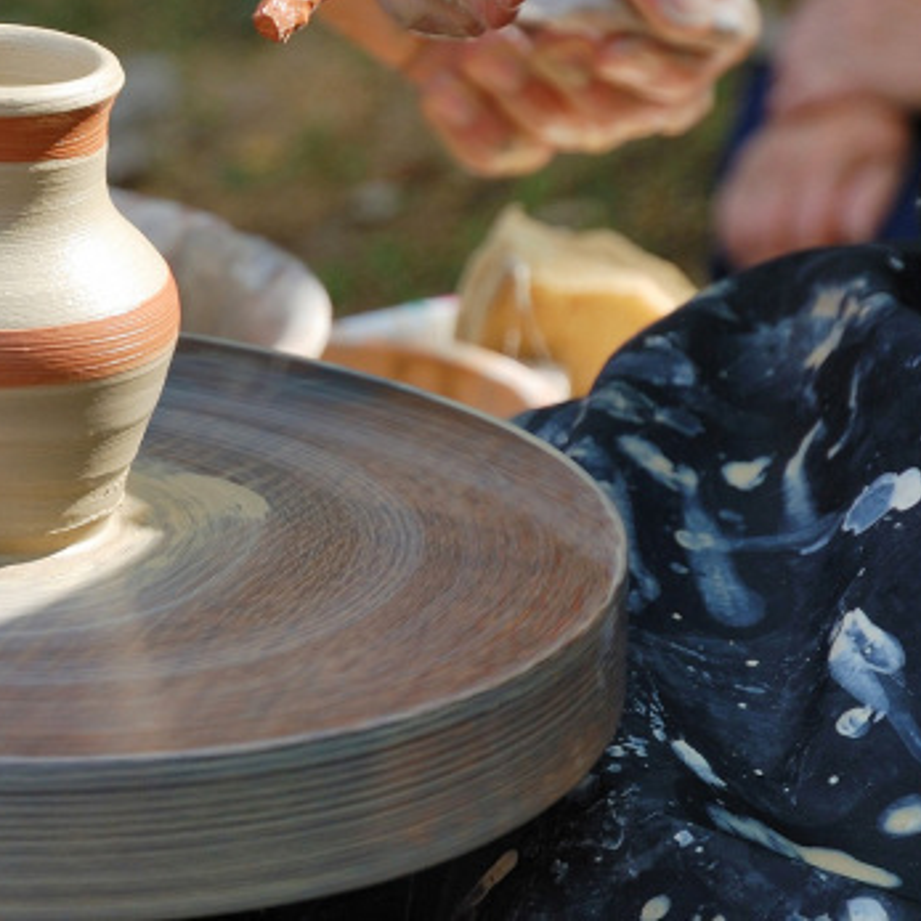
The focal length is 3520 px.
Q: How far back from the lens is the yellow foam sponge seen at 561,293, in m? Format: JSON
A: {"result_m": 1.103}
